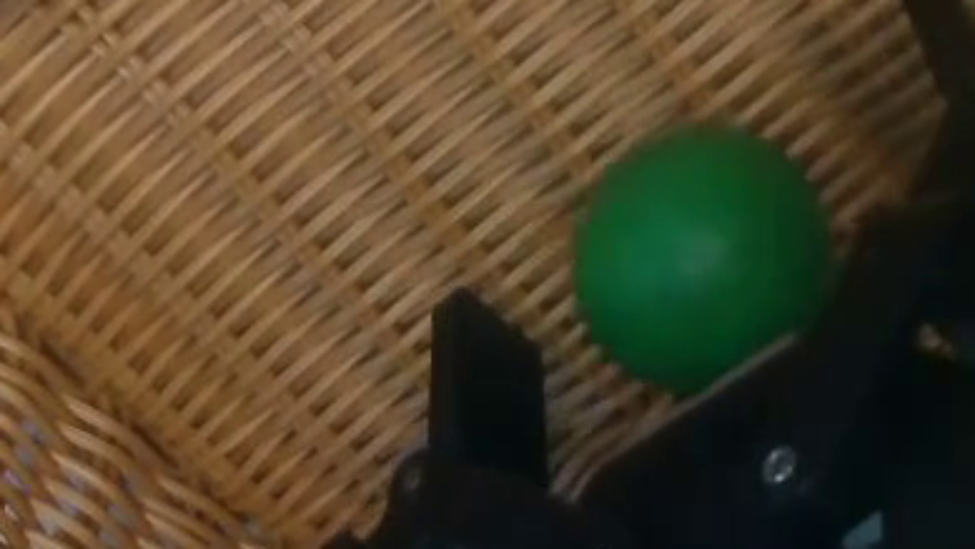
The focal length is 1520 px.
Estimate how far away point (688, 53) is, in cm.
26.4
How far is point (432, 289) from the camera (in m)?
0.286
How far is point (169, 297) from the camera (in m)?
0.287
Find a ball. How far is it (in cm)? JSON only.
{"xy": [698, 251], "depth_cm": 24.5}
